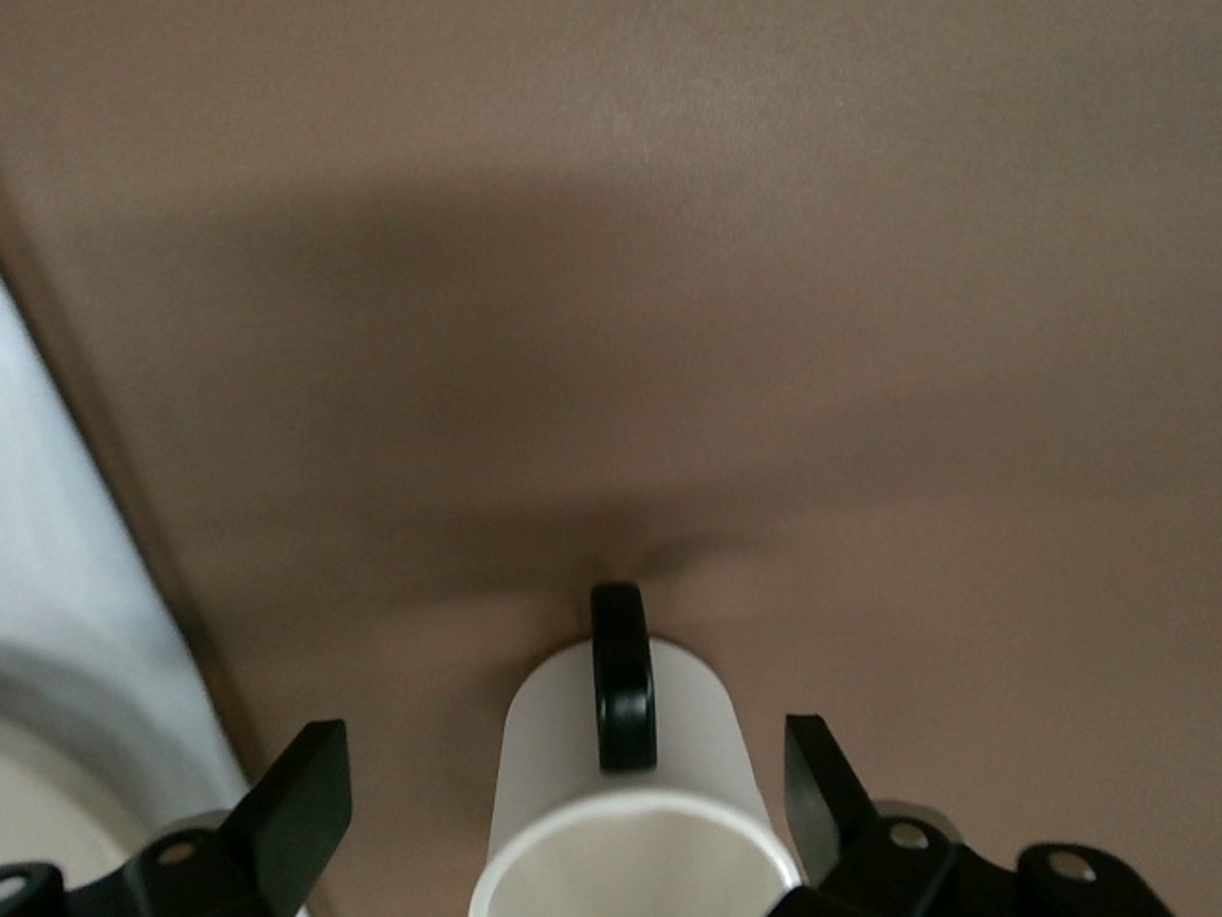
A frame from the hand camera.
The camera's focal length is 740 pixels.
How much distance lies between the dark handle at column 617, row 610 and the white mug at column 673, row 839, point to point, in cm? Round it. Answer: The direct distance between the dark handle at column 617, row 610 and the white mug at column 673, row 839 works out to 7 cm.
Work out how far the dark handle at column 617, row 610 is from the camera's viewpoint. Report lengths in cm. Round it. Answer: The dark handle at column 617, row 610 is at a depth of 23 cm.
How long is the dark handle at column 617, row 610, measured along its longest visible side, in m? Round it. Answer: Lengthwise, the dark handle at column 617, row 610 comes in at around 0.06 m.
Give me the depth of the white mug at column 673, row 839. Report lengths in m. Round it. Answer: The white mug at column 673, row 839 appears at a camera distance of 0.21 m.
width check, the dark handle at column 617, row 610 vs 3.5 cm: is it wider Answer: nope
